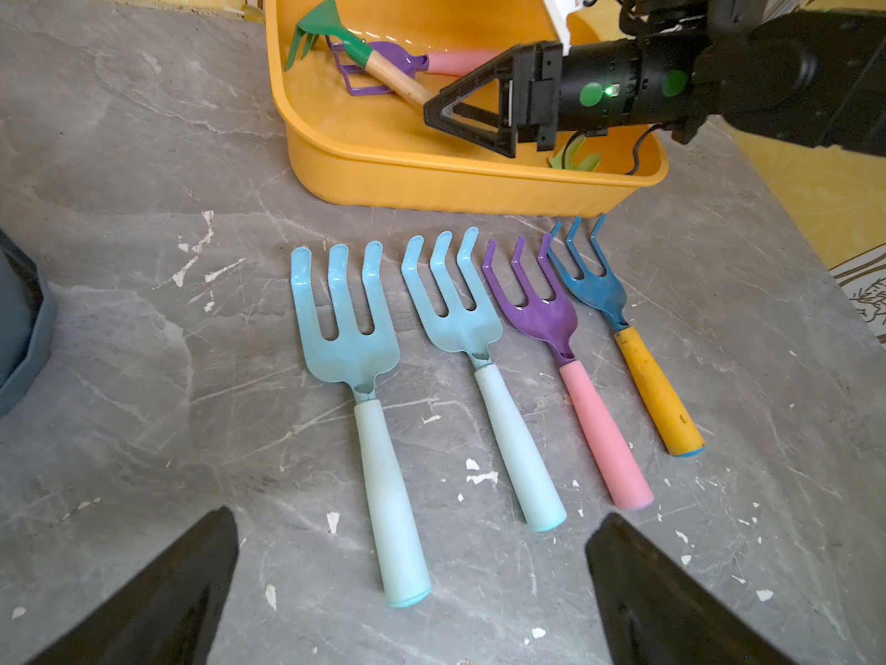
Along where the gripper points, the separation between its tips and the purple fork at (x=545, y=320) is 217 millimeters.
In the left-right direction, the purple fork at (x=545, y=320) is displaced from the claw by 117 millimeters to the right.
